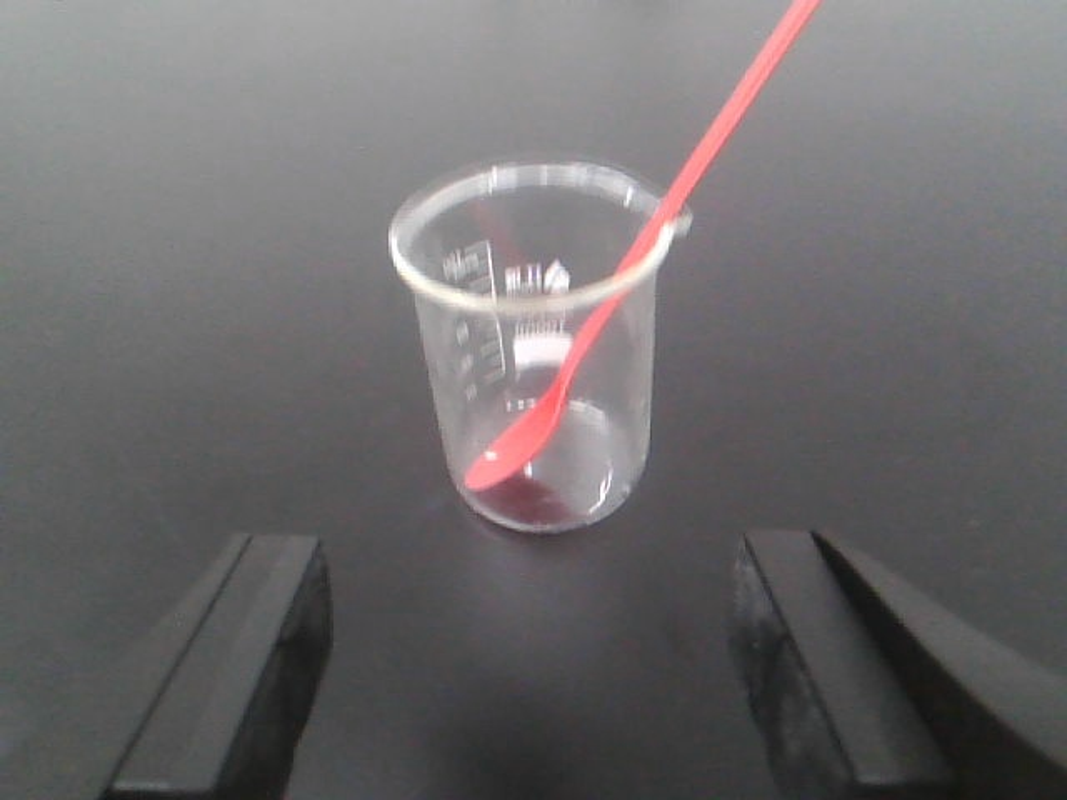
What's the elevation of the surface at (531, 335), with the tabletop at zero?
0.055 m.
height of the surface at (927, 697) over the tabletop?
0.093 m.
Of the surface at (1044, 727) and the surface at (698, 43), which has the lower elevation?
The surface at (698, 43).
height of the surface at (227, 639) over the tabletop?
0.091 m.
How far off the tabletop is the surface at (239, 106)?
0.000 m.
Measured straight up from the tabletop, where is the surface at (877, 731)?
0.092 m.
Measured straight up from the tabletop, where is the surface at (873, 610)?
0.088 m.
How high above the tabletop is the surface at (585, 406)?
0.026 m.
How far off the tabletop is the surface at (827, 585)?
0.084 m.
